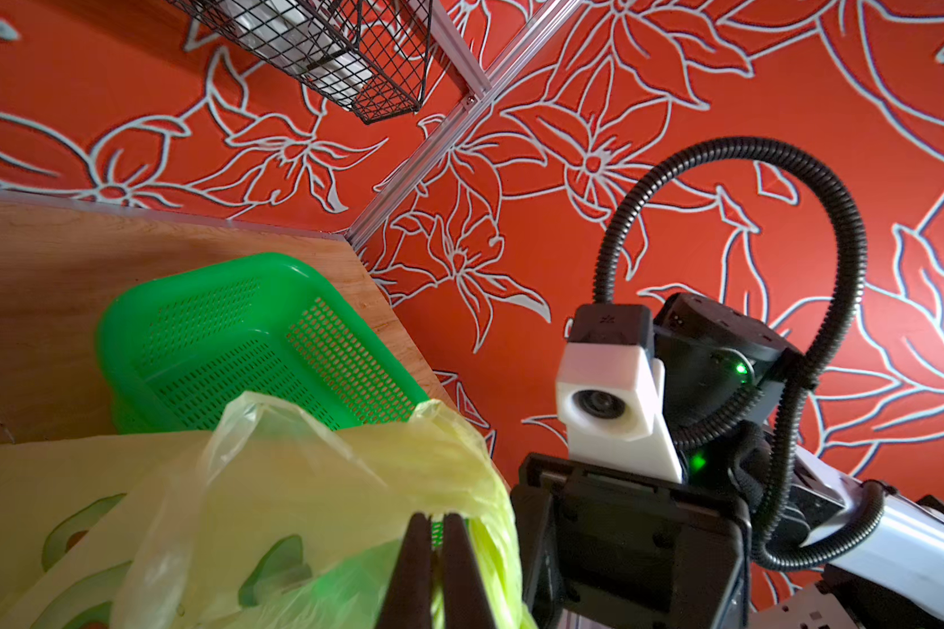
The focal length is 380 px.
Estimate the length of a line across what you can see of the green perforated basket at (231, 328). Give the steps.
Actual span ≈ 27.4 cm
Edge pixels: (96, 345), (379, 339)
Span in pixels = √((379 - 96)² + (345 - 339)²) = 283 px
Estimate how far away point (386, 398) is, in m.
0.49
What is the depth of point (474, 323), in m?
0.79
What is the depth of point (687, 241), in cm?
61.8
